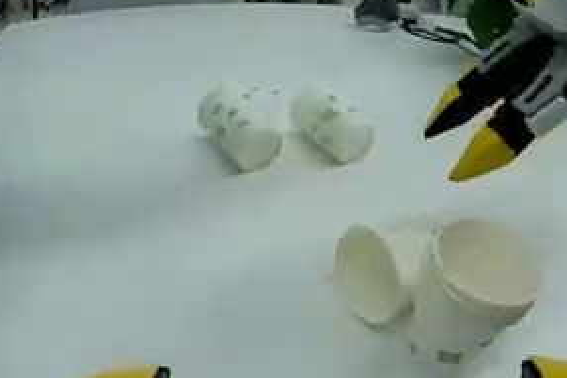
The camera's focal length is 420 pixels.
Input: How wide does the white paper cup at x=321, y=115 measure? [centimetres] Tell me briefly.
Output: About 6.1 centimetres across.
Input: Tell me the actual length of the white paper cup at x=321, y=115. [centimetres] Answer in a sentence.
Output: I'd guess 10.5 centimetres.
